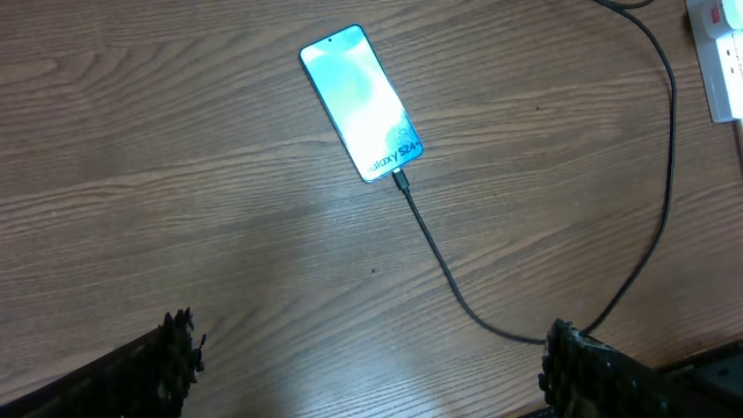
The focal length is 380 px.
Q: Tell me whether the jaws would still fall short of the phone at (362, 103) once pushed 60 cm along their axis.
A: no
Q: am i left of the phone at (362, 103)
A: no
